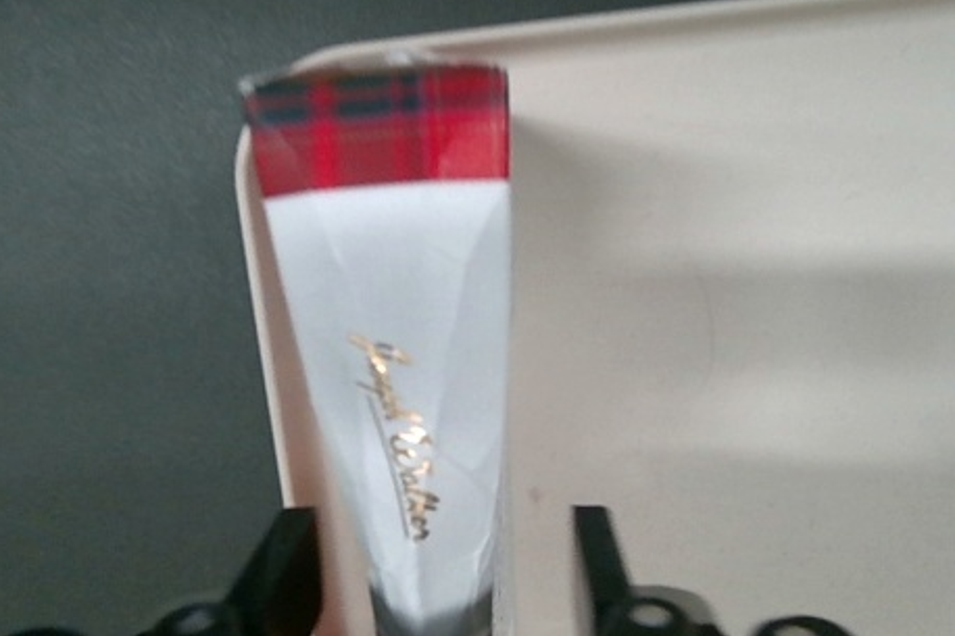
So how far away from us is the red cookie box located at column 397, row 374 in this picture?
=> 5 inches
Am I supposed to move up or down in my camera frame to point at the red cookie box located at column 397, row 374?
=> Up
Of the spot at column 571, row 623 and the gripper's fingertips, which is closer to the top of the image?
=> The gripper's fingertips
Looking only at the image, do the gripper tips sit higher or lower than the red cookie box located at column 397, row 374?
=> Lower
